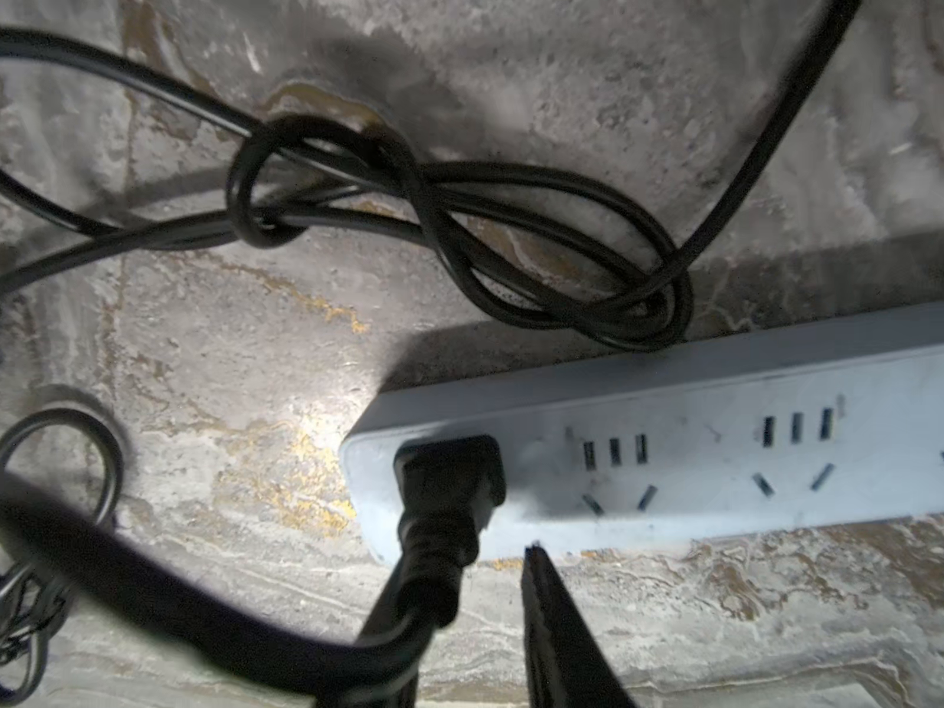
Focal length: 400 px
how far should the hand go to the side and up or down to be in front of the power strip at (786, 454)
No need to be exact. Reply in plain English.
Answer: Needs 3 in right and 1 in up to point at the power strip at (786, 454).
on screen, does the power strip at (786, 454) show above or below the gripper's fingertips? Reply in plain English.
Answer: In the photo, the power strip at (786, 454) is above the gripper's fingertips.
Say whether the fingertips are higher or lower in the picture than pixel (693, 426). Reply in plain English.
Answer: In the picture, the fingertips appear lower than pixel (693, 426).
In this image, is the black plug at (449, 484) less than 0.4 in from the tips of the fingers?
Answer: No.
